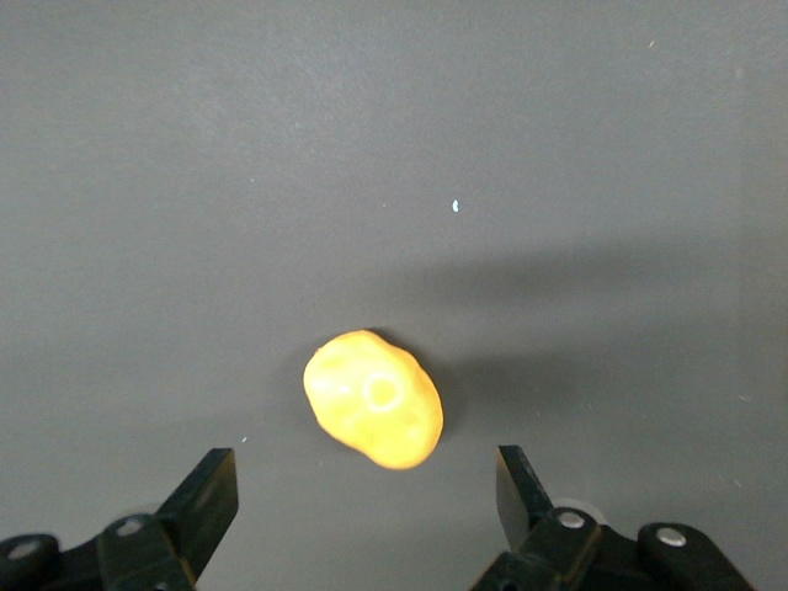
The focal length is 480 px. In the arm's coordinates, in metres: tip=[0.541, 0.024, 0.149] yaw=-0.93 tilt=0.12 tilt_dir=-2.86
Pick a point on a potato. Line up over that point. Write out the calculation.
Potato: at (372, 397)
Going straight down, the gripper lands at: (389, 365)
Gap right in the image: about -0.010 m
Gap up in the image: about -0.016 m
Image right, in the arm's axes = (cos(yaw), sin(yaw)) = (cos(-0.93), sin(-0.93)) = (0.598, -0.802)
Image up, in the arm's axes = (-sin(yaw), cos(yaw)) = (0.802, 0.598)
Move = gap right * image right + gap up * image up = -0.010 * (0.598, -0.802) + (-0.016) * (0.802, 0.598) = (-0.019, -0.002) m
Target = tip + move = (0.541, 0.024) + (-0.019, -0.002) = (0.522, 0.022) m
Distance to move = sqrt((-0.019)^2 + (-0.002)^2) = 0.019 m
Lined up to begin with (within 0.02 m)? 0.019 < 0.02, so yes
